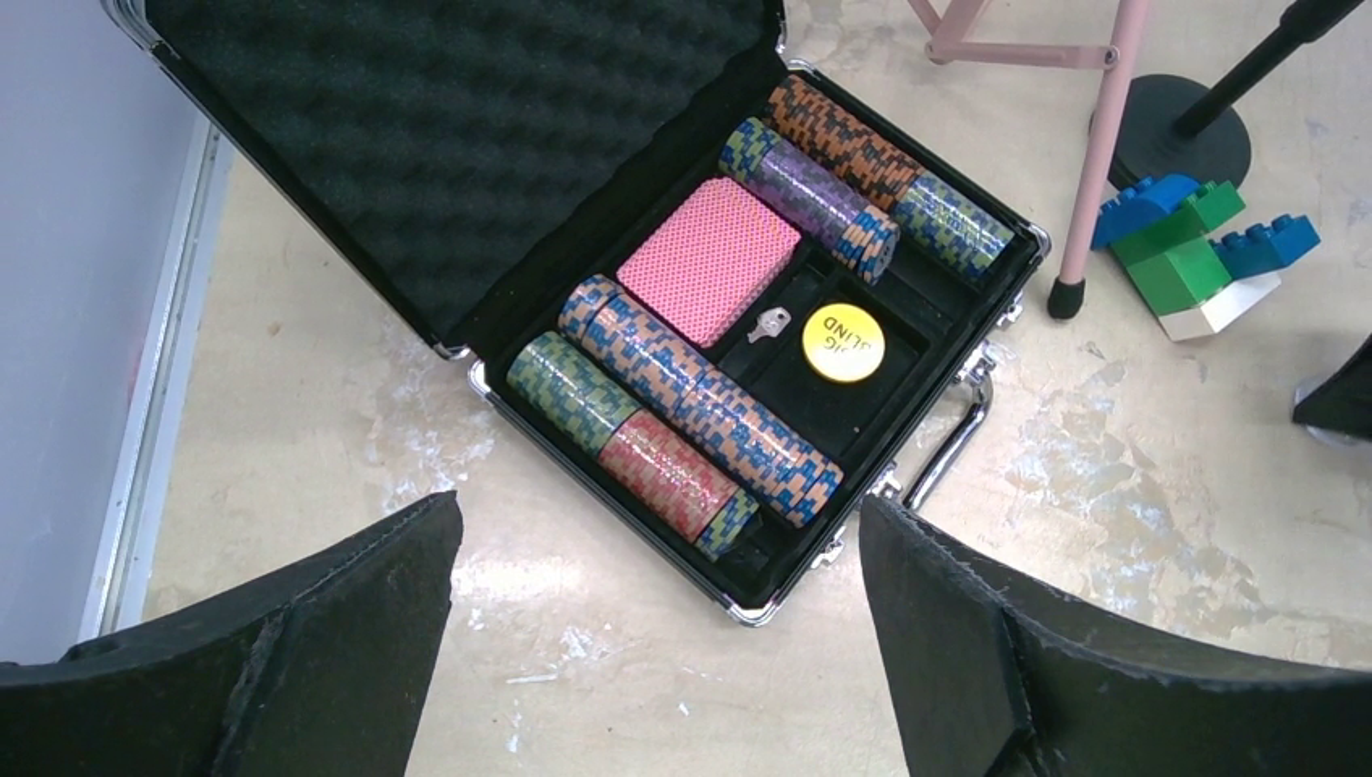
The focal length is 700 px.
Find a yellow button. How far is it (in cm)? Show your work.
Position in the image: (840, 339)
Opposite edges: (803, 343), (884, 343)
Span in the image = 884 − 803 = 81 px
True span ≈ 5.0 cm
Depth = focal length × true span ÷ span in the image = 700 × 5.0 ÷ 81 = 43.2 cm
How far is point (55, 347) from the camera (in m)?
0.38
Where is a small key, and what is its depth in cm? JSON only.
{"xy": [774, 319], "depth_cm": 42.6}
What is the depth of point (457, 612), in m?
0.37
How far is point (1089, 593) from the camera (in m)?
0.40
